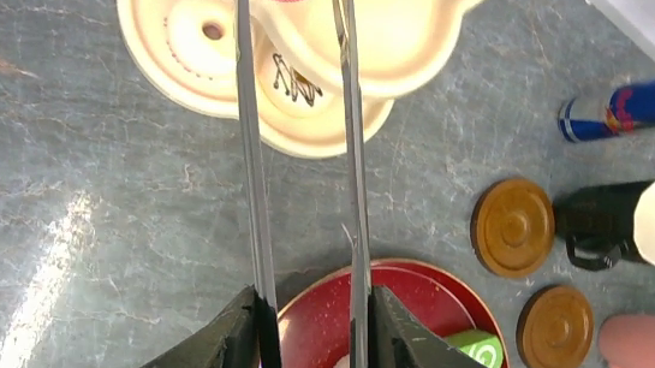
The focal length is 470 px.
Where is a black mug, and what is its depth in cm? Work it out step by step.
Position in the image: (630, 221)
Opposite edges: (619, 184), (628, 259)
Size in the image = sqrt((628 - 619)^2 + (259 - 184)^2) = 76 px
Physical size ≈ 7.5 cm
Depth = focal length * physical size / size in the image = 470 * 7.5 / 76 = 46.4 cm
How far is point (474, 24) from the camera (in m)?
0.49
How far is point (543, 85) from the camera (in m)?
0.53
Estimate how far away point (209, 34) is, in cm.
36.7
